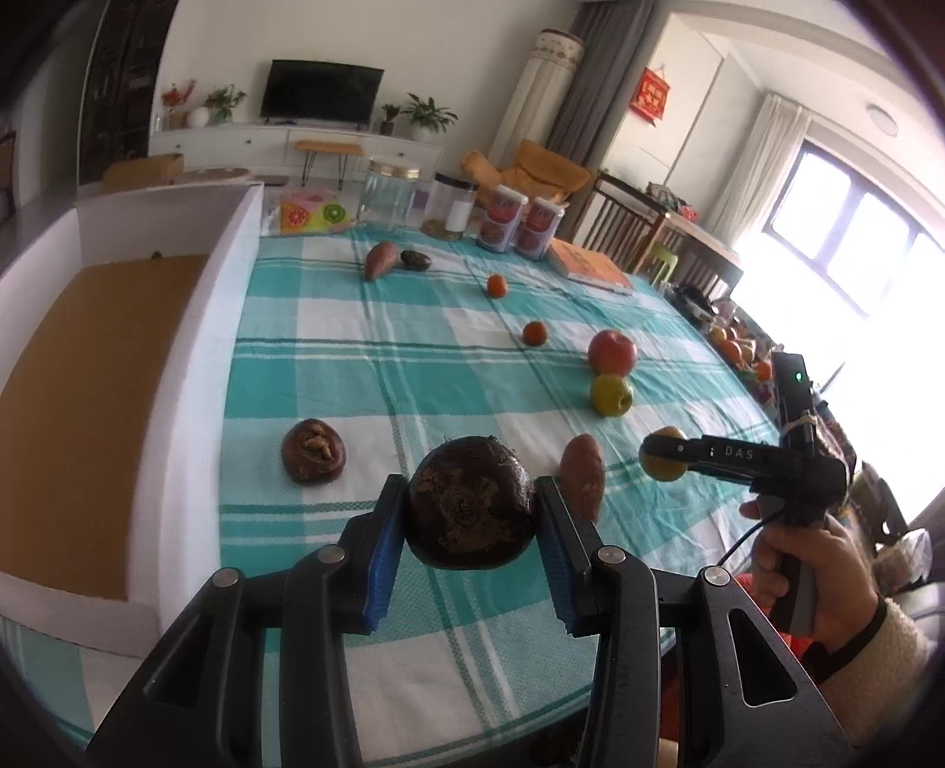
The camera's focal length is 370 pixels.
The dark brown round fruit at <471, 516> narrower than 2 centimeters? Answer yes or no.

No.

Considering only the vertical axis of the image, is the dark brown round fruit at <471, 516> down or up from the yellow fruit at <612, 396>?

down

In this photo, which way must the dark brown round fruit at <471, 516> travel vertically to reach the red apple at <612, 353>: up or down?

up

